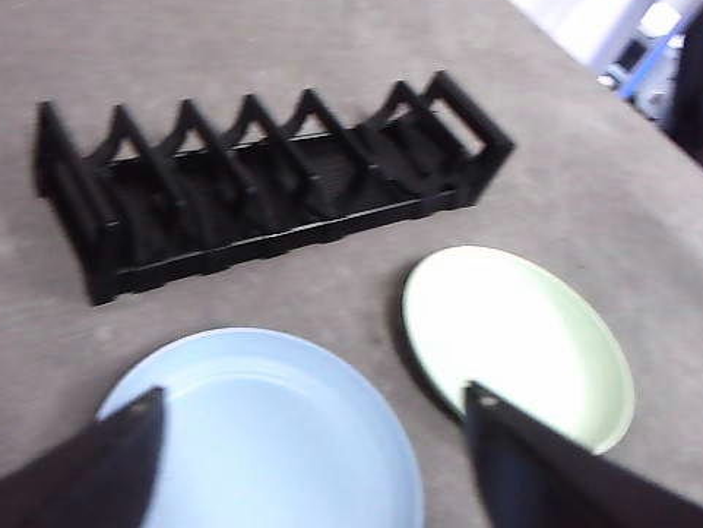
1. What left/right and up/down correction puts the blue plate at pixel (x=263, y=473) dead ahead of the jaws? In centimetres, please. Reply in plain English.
Correction is 3.1cm left and 18.7cm down.
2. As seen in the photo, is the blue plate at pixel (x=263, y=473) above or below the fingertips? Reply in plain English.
The blue plate at pixel (x=263, y=473) appears below the fingertips in the photo.
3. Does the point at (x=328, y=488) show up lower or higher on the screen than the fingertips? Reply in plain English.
In the photo, the point at (x=328, y=488) appears lower than the fingertips.
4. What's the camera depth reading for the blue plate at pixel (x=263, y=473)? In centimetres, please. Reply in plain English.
That's 40.7cm.
